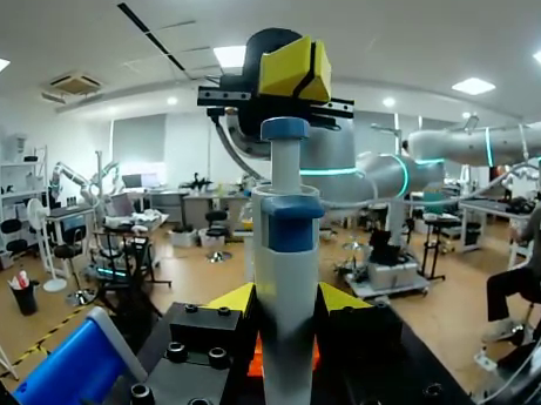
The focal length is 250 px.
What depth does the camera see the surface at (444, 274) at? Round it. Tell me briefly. That's 2.3 meters.
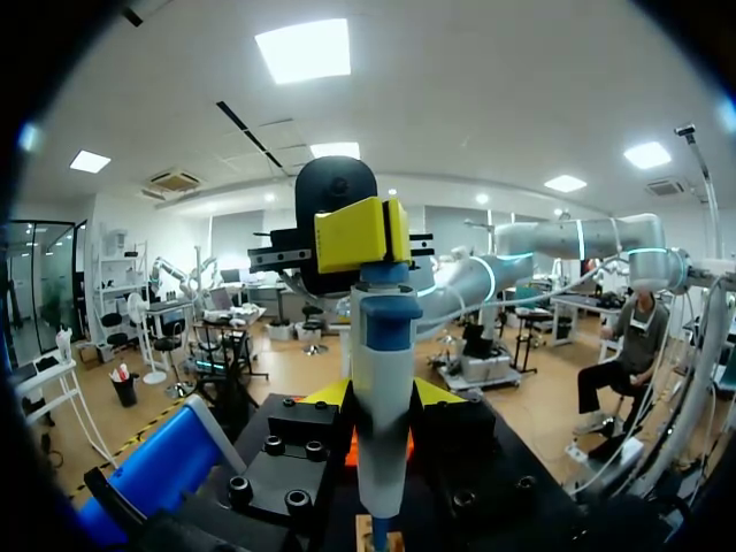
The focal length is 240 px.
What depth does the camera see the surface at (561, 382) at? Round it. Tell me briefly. That's 1.9 meters.
